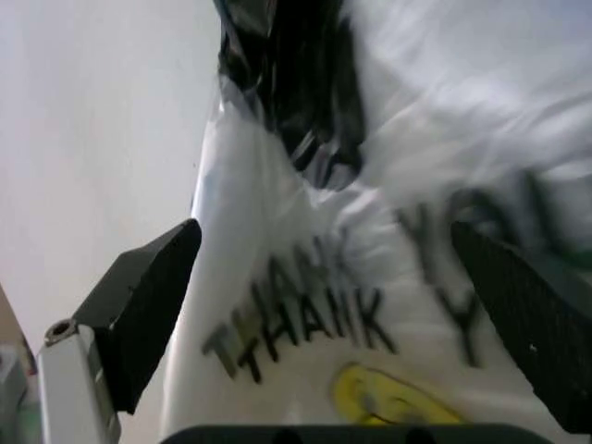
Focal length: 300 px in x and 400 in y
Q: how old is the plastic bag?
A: Can't tell from the photo.
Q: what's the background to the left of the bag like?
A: It's mostly a plain, pale, whitish surface.
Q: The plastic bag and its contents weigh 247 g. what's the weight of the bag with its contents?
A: The bag and its contents weigh 247 g.
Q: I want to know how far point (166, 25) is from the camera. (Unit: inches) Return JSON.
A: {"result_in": 9.4}
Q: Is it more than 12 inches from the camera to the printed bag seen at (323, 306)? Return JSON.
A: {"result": false}
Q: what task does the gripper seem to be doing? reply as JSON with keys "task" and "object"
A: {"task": "reaching for or handling a bag", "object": "white plastic bag with printed text"}
